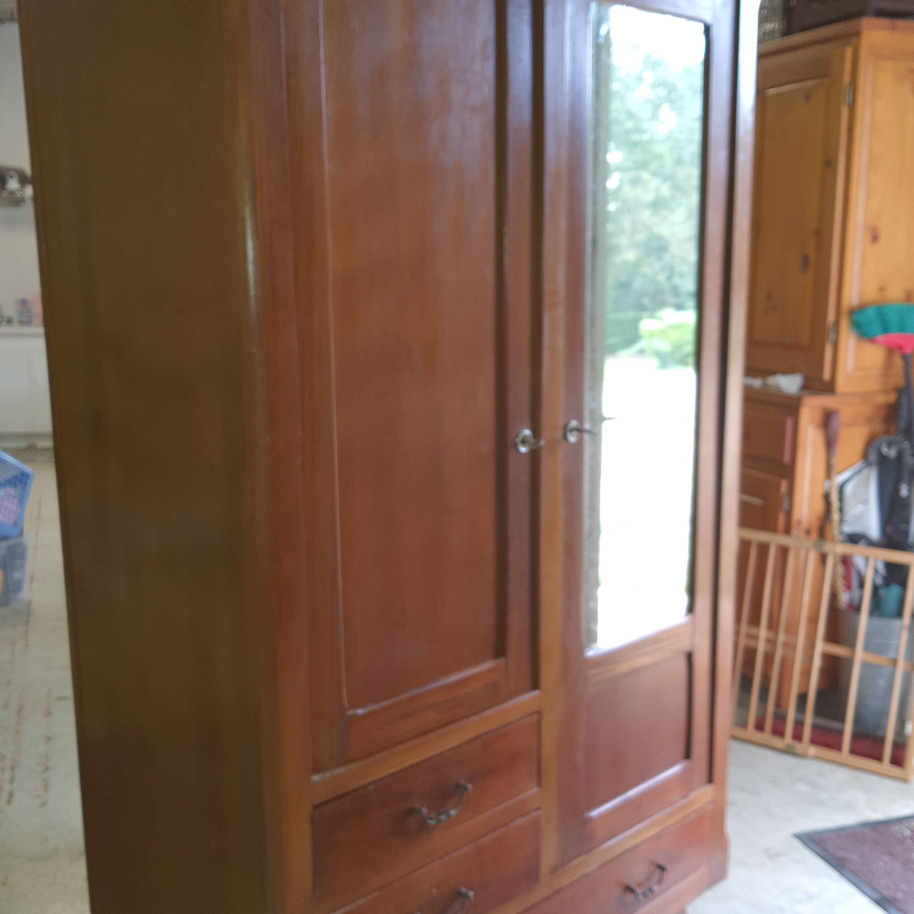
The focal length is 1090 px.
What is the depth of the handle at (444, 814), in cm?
162.0
